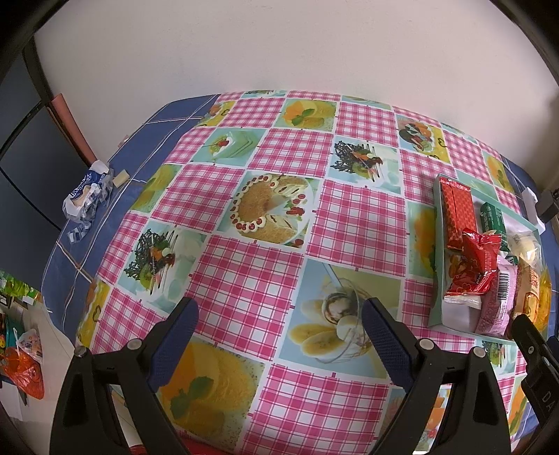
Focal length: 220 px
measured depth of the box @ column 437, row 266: 20.4 centimeters.
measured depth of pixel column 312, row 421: 15.4 centimeters.
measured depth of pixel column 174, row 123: 46.2 centimeters.
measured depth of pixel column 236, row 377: 18.4 centimeters.
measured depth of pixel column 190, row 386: 17.9 centimeters.
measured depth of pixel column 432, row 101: 32.6 centimeters.
